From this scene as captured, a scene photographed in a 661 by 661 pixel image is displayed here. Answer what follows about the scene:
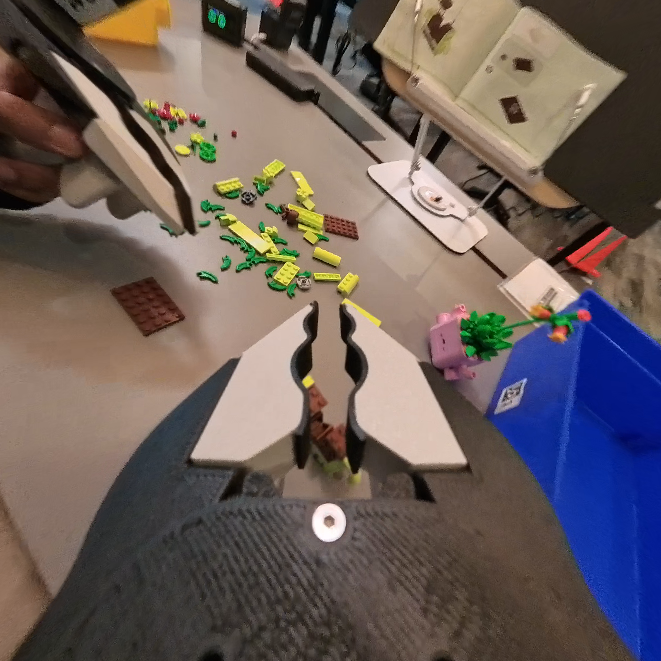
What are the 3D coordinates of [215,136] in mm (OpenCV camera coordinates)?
(-154, -260, 371)

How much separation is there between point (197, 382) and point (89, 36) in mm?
546

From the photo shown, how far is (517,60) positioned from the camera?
32.3cm

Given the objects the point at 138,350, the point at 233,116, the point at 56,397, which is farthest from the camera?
the point at 233,116

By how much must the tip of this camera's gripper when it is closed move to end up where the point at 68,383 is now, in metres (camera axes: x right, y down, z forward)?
(-0.170, 0.048, 0.027)

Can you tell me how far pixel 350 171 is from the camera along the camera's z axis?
1.540ft

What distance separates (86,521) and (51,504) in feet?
0.07

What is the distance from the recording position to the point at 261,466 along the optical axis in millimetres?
65

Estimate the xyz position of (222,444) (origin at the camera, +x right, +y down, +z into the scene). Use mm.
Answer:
(-26, 28, 67)

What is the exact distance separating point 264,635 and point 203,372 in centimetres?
19.7

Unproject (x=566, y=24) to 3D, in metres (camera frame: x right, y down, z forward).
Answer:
(0.256, -0.332, 0.301)

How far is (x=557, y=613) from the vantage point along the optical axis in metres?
0.04

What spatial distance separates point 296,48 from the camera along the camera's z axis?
2.312ft

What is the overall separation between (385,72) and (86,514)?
55.5 centimetres

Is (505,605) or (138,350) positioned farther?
(138,350)

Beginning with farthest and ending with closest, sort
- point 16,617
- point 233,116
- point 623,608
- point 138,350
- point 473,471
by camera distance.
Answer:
1. point 233,116
2. point 623,608
3. point 138,350
4. point 16,617
5. point 473,471

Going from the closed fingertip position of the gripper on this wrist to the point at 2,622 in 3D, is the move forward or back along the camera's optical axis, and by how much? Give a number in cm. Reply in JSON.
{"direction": "back", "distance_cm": 2.4}

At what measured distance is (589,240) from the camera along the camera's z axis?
1.55 meters

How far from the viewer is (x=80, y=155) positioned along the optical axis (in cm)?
16.3

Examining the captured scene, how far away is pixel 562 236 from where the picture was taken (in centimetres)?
279.2

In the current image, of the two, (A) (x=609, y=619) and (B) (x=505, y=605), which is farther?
(A) (x=609, y=619)

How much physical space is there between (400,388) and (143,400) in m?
0.19

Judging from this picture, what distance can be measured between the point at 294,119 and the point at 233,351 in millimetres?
471

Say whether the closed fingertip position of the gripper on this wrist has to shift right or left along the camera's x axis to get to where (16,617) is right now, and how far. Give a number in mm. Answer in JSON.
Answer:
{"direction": "left", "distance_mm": 148}

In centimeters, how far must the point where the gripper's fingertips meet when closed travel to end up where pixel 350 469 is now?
13.0

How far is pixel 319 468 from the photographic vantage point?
0.21 m
